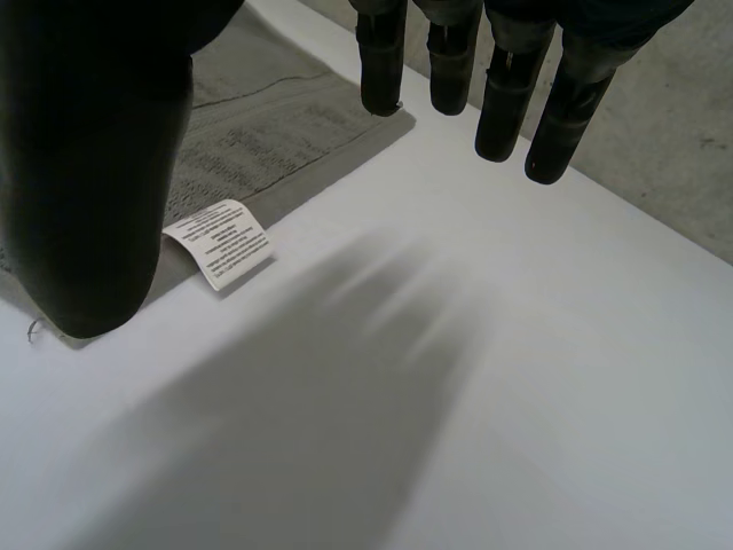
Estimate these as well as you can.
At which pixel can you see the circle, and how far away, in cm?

I don't see a circle.

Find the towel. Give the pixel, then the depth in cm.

252,127, 31 cm

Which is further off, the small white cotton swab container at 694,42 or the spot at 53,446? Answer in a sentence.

I can't answer that: there isn't a small white cotton swab container in the photo.

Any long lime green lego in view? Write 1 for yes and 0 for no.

0

